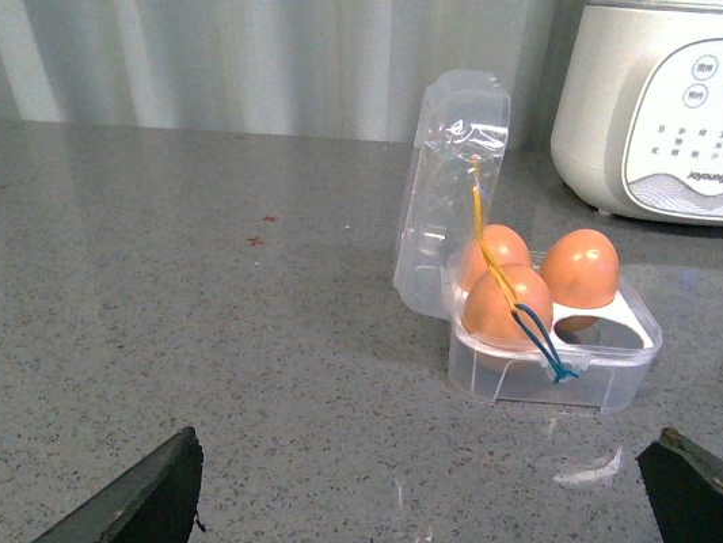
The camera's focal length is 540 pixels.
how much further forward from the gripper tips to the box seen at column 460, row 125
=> around 6.2 inches
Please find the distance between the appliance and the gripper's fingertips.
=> around 16.9 inches
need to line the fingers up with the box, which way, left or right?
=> right
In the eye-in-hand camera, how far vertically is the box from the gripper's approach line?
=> up 1.3 inches
